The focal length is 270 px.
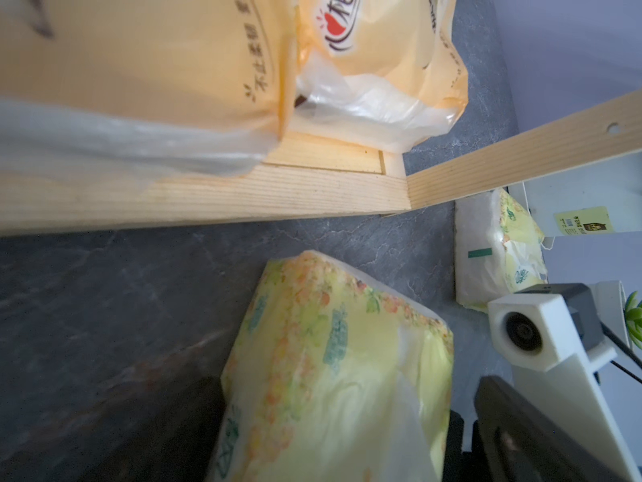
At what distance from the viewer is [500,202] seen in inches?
8.34

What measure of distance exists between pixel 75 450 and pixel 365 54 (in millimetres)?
146

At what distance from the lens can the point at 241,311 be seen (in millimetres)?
119

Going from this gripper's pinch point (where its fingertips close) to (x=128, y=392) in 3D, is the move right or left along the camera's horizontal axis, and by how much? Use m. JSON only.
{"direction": "left", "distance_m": 0.071}

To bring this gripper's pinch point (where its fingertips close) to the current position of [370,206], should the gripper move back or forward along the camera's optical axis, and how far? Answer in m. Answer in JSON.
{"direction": "forward", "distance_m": 0.044}

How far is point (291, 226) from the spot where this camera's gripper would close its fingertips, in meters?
0.07

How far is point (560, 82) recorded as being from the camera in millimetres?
418

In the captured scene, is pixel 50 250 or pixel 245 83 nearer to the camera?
pixel 245 83

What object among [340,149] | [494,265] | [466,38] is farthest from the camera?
[466,38]

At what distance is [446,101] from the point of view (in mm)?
115

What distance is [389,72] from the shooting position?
92mm

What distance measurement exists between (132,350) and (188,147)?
75 millimetres

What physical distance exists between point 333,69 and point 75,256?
0.10 metres

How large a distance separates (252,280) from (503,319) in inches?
4.97

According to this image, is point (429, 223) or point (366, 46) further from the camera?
point (429, 223)

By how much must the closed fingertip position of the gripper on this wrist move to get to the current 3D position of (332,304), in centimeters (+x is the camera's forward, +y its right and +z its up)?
(0.0, -0.4, 2.8)

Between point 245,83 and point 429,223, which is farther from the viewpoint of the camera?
point 429,223

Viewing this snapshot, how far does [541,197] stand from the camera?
1.064ft

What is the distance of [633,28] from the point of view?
1.163 ft

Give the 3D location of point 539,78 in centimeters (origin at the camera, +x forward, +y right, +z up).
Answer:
(43.6, 38.3, 26.6)

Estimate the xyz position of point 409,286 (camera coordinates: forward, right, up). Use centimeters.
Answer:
(19.0, 6.5, -3.0)

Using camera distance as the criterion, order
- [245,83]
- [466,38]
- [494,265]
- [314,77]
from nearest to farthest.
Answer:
1. [245,83]
2. [314,77]
3. [494,265]
4. [466,38]

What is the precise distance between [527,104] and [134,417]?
617 mm

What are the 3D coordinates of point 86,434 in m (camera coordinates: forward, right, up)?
(0.088, -0.069, -0.054)

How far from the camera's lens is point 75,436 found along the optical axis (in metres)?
0.09

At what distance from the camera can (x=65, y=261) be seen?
9.0cm

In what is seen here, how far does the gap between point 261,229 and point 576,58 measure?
0.59 meters
